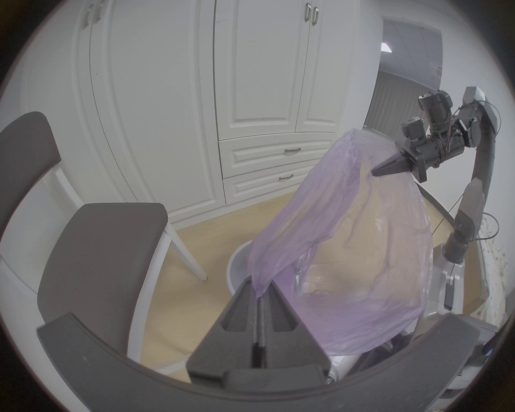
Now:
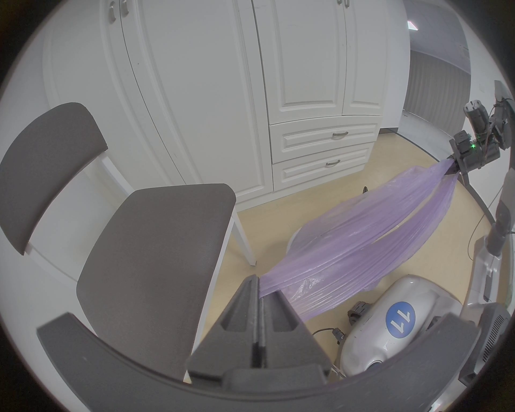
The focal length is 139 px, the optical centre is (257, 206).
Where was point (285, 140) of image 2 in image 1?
[235, 156]
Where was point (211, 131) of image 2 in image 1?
[160, 145]
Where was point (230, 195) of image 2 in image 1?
[162, 213]
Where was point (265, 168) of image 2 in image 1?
[216, 183]
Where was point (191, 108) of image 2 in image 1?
[141, 122]
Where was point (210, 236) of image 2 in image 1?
[136, 256]
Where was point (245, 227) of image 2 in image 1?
[196, 241]
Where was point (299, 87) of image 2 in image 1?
[251, 104]
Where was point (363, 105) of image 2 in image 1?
[318, 123]
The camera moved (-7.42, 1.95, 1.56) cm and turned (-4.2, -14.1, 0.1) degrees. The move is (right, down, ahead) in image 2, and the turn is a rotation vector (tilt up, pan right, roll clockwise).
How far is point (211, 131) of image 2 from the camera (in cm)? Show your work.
In image 1: (160, 145)
Lens distortion: too large to triangulate
Depth: about 45.0 cm
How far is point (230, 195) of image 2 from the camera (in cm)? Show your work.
In image 1: (162, 213)
Lens distortion: too large to triangulate
Depth: about 27.4 cm
